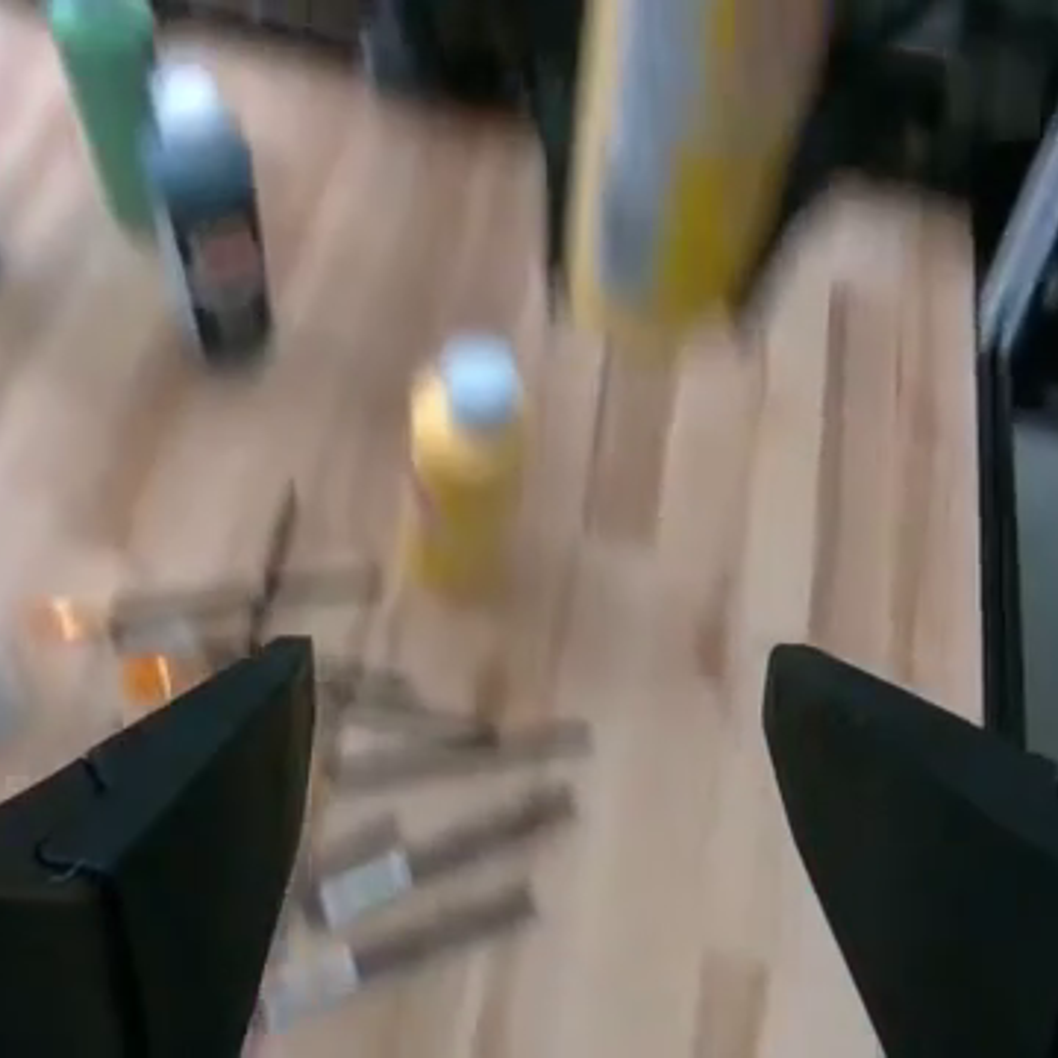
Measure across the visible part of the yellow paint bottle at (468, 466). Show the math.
Actual span ≈ 4.5 cm
Opposite edges: (411, 462), (522, 470)
Span in the image = √((522 - 411)² + (470 - 462)²) = 111 px
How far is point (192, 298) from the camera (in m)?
0.475
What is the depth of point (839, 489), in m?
0.536
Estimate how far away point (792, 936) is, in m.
0.433
